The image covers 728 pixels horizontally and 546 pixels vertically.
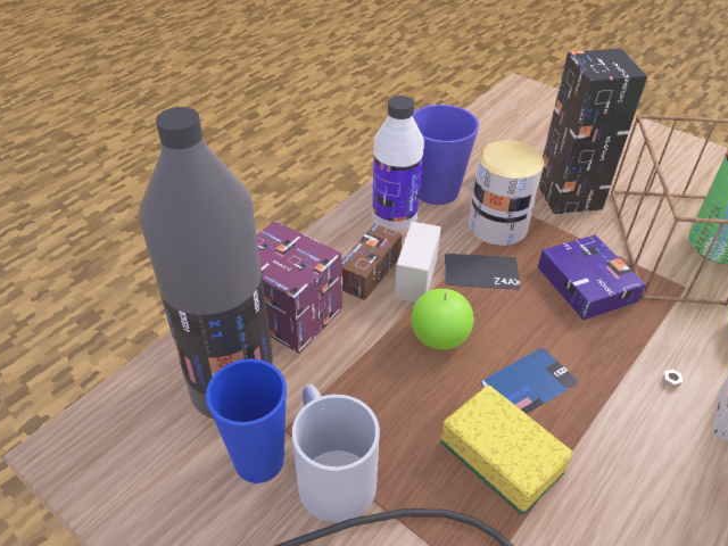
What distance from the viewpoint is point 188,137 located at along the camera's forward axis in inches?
18.14

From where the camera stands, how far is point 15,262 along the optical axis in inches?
70.78

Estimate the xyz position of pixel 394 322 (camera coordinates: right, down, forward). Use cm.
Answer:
(3.3, 5.5, 74.5)

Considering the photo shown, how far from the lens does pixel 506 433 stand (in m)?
0.60

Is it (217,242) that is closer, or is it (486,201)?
(217,242)

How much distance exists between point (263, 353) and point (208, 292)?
0.11 m

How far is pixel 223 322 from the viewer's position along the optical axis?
21.78 inches

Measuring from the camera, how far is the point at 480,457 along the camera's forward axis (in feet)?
1.94

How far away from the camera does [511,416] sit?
615 mm

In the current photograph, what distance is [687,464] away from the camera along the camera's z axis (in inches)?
24.67

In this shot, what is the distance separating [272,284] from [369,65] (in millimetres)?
2114

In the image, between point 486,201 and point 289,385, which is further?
point 486,201

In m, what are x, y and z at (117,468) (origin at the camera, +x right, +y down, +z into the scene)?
(-0.227, 0.180, 0.613)

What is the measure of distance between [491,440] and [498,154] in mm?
345

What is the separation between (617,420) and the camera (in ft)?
2.16

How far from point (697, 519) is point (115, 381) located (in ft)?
1.84
